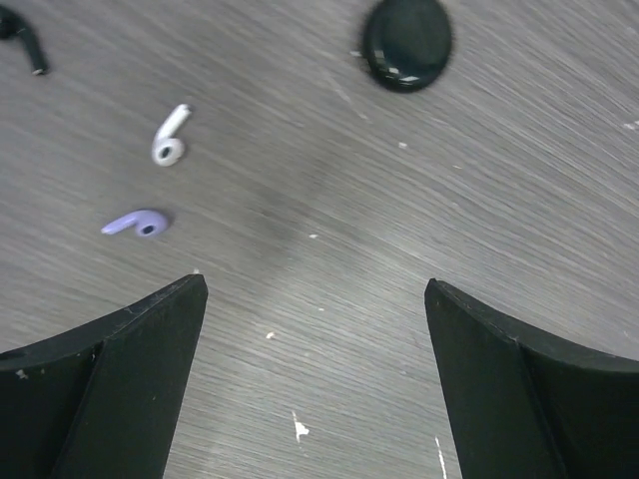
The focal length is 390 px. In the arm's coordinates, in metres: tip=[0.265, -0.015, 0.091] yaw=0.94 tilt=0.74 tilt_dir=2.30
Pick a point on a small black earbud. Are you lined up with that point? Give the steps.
Small black earbud: pixel (23, 32)
Where the gripper would land if lowered vertically: (290, 249)
Error right in the image ≈ -0.124 m
Error up in the image ≈ 0.106 m
Image right, in the arm's axes = (cos(yaw), sin(yaw)) = (cos(0.94), sin(0.94)) = (0.590, 0.808)
Image up, in the arm's axes = (-sin(yaw), cos(yaw)) = (-0.808, 0.590)
Move = error right × image right + error up × image up = -0.124 × (0.590, 0.808) + 0.106 × (-0.808, 0.590) = (-0.159, -0.038) m
New position = tip + move = (0.265, -0.015) + (-0.159, -0.038) = (0.106, -0.053) m
Length of the move = √((-0.159)² + (-0.038)²) = 0.163 m
Lined up (within 0.02 m)? 0.163 ≥ 0.02, so no
